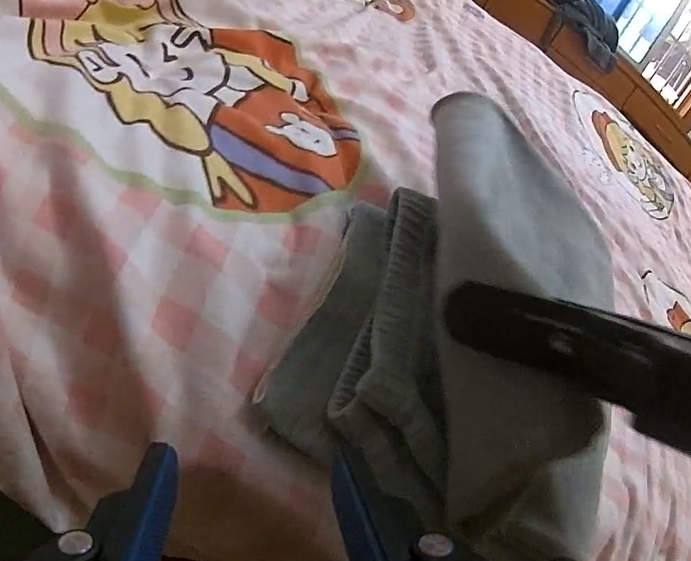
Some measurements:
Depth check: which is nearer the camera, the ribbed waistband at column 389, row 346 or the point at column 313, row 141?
the ribbed waistband at column 389, row 346

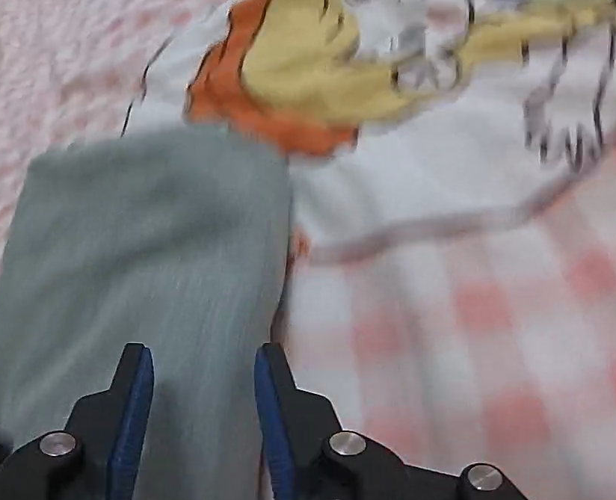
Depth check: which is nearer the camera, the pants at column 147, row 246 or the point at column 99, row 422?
the point at column 99, row 422

